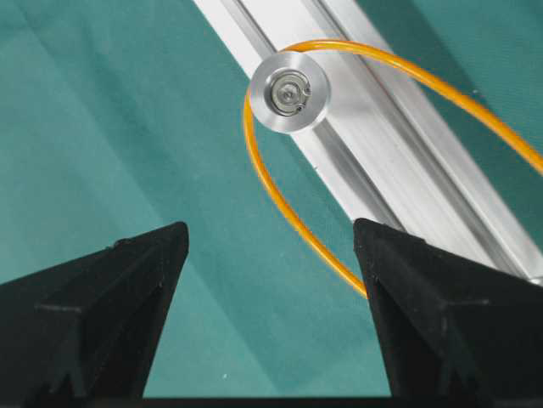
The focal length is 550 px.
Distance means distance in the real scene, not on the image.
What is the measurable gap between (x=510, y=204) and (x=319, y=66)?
0.397 feet

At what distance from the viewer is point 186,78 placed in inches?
11.98

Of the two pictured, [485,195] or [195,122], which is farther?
[195,122]

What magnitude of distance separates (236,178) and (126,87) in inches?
3.28

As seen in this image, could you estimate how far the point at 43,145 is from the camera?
331 millimetres

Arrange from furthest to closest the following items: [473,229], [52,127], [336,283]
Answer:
[52,127]
[336,283]
[473,229]

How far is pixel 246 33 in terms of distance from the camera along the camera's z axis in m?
0.268

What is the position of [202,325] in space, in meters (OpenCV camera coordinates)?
(-0.037, 0.065, 0.313)

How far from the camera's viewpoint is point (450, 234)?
25.0 cm

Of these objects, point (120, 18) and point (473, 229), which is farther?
point (120, 18)

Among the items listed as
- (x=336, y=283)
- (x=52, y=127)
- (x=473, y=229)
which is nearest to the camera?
(x=473, y=229)

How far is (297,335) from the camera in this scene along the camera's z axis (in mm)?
298

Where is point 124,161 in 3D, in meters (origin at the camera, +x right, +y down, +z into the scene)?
(-0.083, -0.029, 0.319)

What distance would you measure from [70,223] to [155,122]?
8.2 centimetres

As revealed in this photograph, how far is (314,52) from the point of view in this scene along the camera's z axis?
25.9 centimetres

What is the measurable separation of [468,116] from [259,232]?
0.122m

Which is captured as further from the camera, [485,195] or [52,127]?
[52,127]

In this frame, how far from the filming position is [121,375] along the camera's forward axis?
116 millimetres

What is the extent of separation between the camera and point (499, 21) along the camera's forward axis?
0.857ft

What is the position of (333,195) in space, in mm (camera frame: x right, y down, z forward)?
(31, -8, 264)

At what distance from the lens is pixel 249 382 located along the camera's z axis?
0.308 meters

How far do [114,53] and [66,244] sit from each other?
116 millimetres

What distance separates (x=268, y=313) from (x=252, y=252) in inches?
1.36
